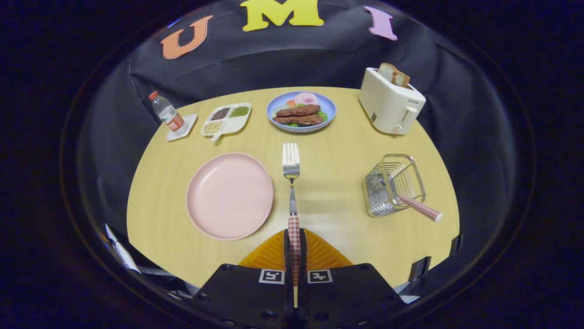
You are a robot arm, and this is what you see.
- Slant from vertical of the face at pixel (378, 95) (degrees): 1
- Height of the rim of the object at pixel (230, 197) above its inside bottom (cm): 2.1
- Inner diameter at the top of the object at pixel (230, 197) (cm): 19.7
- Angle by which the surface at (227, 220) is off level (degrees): 3
